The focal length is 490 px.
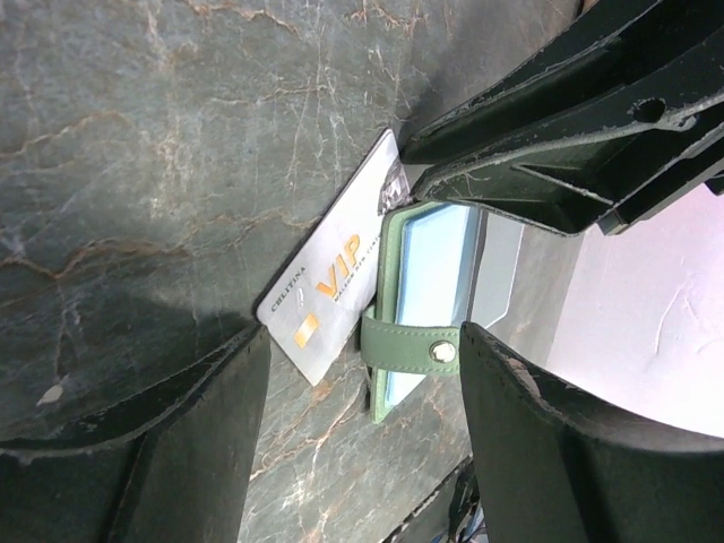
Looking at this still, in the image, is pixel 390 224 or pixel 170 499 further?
pixel 390 224

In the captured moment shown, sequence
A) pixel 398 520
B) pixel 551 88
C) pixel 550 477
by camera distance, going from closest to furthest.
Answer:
pixel 550 477
pixel 551 88
pixel 398 520

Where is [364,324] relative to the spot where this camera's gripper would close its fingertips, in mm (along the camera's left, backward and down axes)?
(-2, -48, 2)

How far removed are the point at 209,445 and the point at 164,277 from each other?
4.3 centimetres

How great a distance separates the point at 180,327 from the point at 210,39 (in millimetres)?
69

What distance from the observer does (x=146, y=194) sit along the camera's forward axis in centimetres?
10.7

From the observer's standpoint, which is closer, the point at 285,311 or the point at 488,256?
the point at 285,311

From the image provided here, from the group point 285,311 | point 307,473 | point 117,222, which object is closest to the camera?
point 117,222

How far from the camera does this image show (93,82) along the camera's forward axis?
0.091 metres

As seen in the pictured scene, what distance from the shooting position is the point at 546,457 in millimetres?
75

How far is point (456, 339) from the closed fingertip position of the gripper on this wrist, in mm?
54

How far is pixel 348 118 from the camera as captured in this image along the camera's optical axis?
160 millimetres

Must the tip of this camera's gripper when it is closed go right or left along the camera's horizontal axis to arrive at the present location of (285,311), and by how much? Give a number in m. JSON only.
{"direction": "left", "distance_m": 0.024}

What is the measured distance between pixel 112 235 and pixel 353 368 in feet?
0.422

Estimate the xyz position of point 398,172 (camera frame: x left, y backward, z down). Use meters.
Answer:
(-0.015, -0.196, -0.040)

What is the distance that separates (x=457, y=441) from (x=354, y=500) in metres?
0.176

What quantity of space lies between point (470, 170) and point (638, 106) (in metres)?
0.059

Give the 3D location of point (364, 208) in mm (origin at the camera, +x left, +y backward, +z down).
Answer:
(-1, -182, -23)

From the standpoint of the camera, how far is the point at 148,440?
69mm

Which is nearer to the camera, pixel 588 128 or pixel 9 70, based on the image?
pixel 9 70

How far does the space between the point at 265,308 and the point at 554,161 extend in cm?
12.1

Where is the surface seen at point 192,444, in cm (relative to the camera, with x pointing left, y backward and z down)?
(2.9, -8.5, 3.0)

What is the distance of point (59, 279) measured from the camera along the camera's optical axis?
0.096 metres

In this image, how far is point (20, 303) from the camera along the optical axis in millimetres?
91

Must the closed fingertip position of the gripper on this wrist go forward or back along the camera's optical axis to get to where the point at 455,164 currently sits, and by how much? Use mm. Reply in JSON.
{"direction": "forward", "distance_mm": 27}

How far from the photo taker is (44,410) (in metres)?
0.101

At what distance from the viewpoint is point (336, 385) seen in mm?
203
